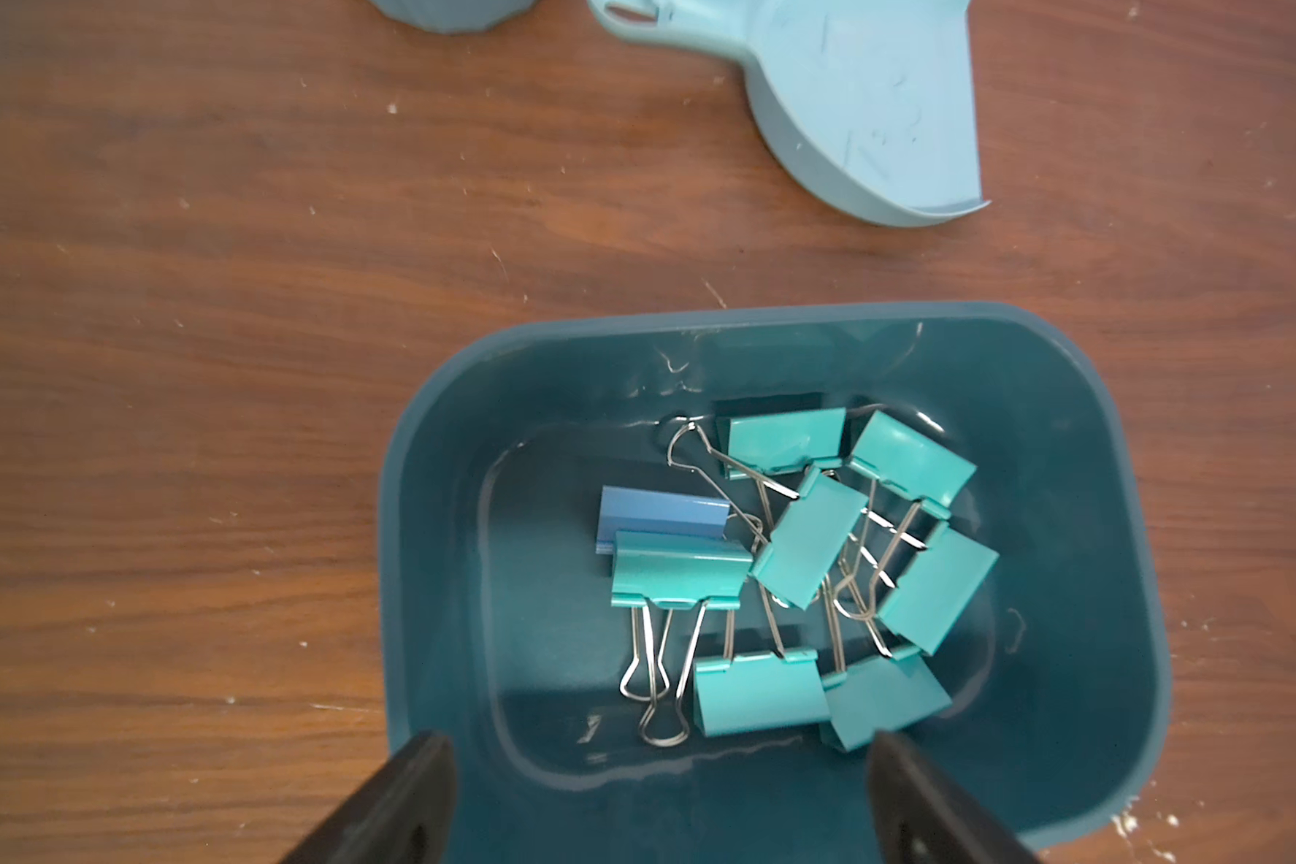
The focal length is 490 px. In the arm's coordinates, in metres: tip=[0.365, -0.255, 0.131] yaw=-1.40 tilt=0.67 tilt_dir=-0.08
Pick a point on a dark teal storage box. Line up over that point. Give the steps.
Dark teal storage box: pixel (533, 421)
Where the gripper would land: (603, 634)
Gap right in the picture ≈ -0.030 m
Gap up in the picture ≈ 0.079 m
Picture right, in the arm's axes = (cos(yaw), sin(yaw)) = (cos(-1.40), sin(-1.40)) = (0.170, -0.985)
Picture up, in the arm's axes = (-sin(yaw), cos(yaw)) = (0.985, 0.170)
Move = gap right × picture right + gap up × picture up = -0.030 × (0.170, -0.985) + 0.079 × (0.985, 0.170) = (0.073, 0.043) m
Goal = tip + move = (0.365, -0.255) + (0.073, 0.043) = (0.438, -0.212) m
Distance to move = √(0.073² + 0.043²) = 0.085 m
Lined up before moving (within 0.02 m)? 0.085 ≥ 0.02, so no
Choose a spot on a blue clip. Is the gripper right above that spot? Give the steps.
Blue clip: pixel (631, 509)
Where the gripper would land: (603, 634)
Gap right in the picture ≈ 0.009 m
Gap up in the picture ≈ 0.046 m
Picture right, in the arm's axes = (cos(yaw), sin(yaw)) = (cos(-1.40), sin(-1.40)) = (0.170, -0.985)
Picture up, in the arm's axes = (-sin(yaw), cos(yaw)) = (0.985, 0.170)
Move = gap right × picture right + gap up × picture up = 0.009 × (0.170, -0.985) + 0.046 × (0.985, 0.170) = (0.047, -0.001) m
Goal = tip + move = (0.365, -0.255) + (0.047, -0.001) = (0.412, -0.256) m
Distance to move = √(0.047² + (-0.001)²) = 0.047 m
Lined up (within 0.02 m)? 0.047 ≥ 0.02, so no
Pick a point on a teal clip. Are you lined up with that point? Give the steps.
Teal clip: pixel (898, 457)
Where the gripper would land: (603, 634)
Gap right in the picture ≈ 0.125 m
Gap up in the picture ≈ 0.068 m
Picture right, in the arm's axes = (cos(yaw), sin(yaw)) = (cos(-1.40), sin(-1.40)) = (0.170, -0.985)
Picture up, in the arm's axes = (-sin(yaw), cos(yaw)) = (0.985, 0.170)
Move = gap right × picture right + gap up × picture up = 0.125 × (0.170, -0.985) + 0.068 × (0.985, 0.170) = (0.088, -0.112) m
Goal = tip + move = (0.365, -0.255) + (0.088, -0.112) = (0.453, -0.367) m
Distance to move = √(0.088² + (-0.112)²) = 0.142 m
Lined up (within 0.02 m)? 0.142 ≥ 0.02, so no
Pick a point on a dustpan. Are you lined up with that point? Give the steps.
Dustpan: pixel (854, 58)
Where the gripper would land: (603, 634)
Gap right in the picture ≈ 0.119 m
Gap up in the picture ≈ 0.256 m
Picture right, in the arm's axes = (cos(yaw), sin(yaw)) = (cos(-1.40), sin(-1.40)) = (0.170, -0.985)
Picture up, in the arm's axes = (-sin(yaw), cos(yaw)) = (0.985, 0.170)
Move = gap right × picture right + gap up × picture up = 0.119 × (0.170, -0.985) + 0.256 × (0.985, 0.170) = (0.272, -0.074) m
Goal = tip + move = (0.365, -0.255) + (0.272, -0.074) = (0.637, -0.329) m
Distance to move = √(0.272² + (-0.074)²) = 0.282 m
Lined up (within 0.02 m)? 0.282 ≥ 0.02, so no
